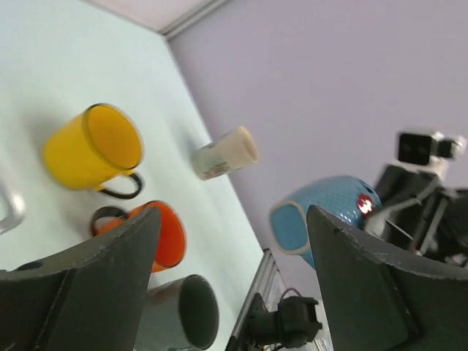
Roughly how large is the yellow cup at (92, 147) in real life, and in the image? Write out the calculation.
Actual span ~ 10.6 cm
Opposite edges: (92, 105), (92, 188)
Span in the image = 188 - 105 = 83 px
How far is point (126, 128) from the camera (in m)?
0.385
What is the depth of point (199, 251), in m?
0.574
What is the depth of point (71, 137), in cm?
32.1
